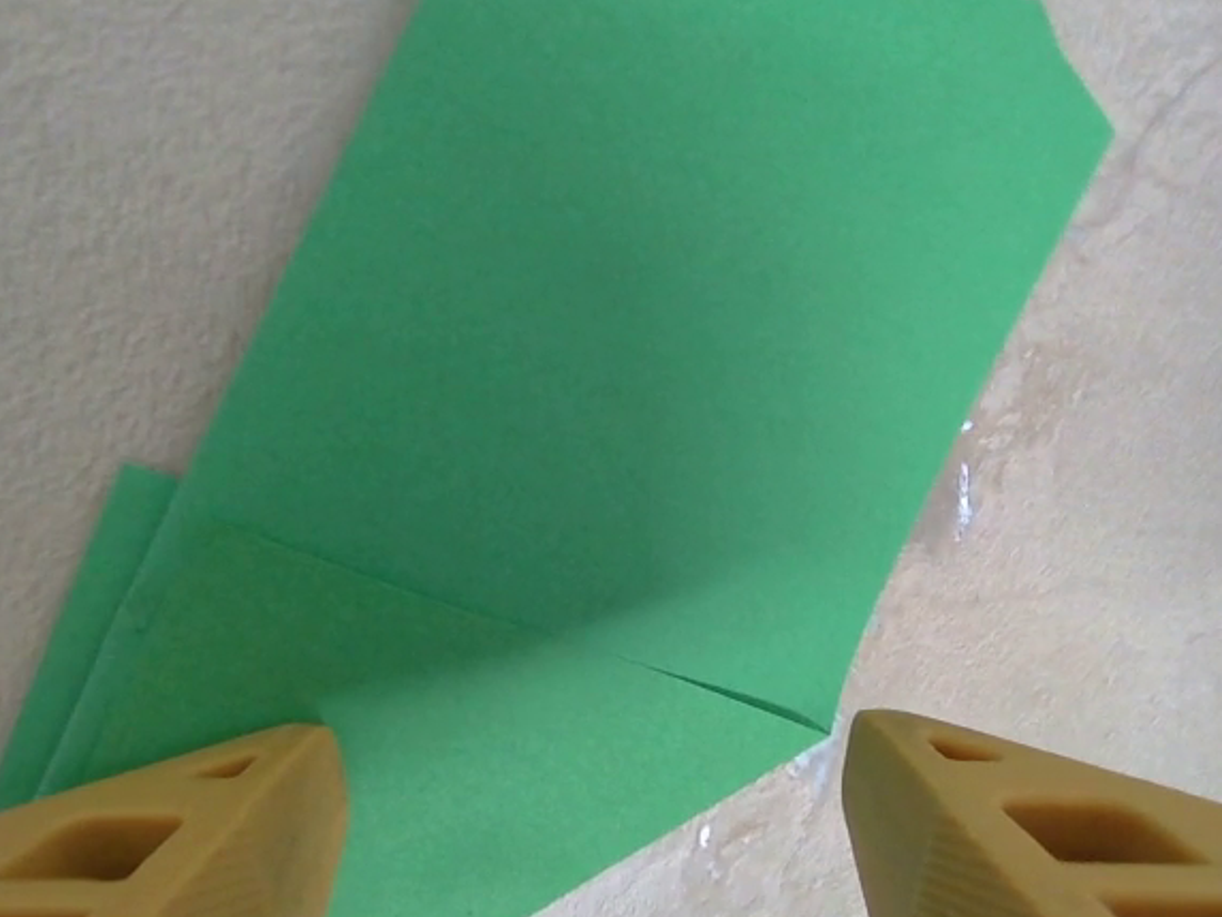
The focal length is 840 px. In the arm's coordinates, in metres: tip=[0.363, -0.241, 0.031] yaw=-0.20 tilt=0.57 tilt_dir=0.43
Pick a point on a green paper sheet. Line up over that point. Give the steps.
Green paper sheet: at (686, 223)
Where the gripper would land: (538, 708)
Gap right in the picture: about 0.018 m
Gap up in the picture: about 0.061 m
Picture right, in the arm's axes = (cos(yaw), sin(yaw)) = (cos(-0.20), sin(-0.20)) = (0.980, -0.199)
Picture up, in the arm's axes = (-sin(yaw), cos(yaw)) = (0.199, 0.980)
Move = gap right * picture right + gap up * picture up = 0.018 * (0.980, -0.199) + 0.061 * (0.199, 0.980) = (0.030, 0.056) m
New position = tip + move = (0.363, -0.241) + (0.030, 0.056) = (0.393, -0.185) m
Distance to move = sqrt(0.030^2 + 0.056^2) = 0.064 m
Lined up before moving (within 0.02 m)? 0.064 >= 0.02, so no
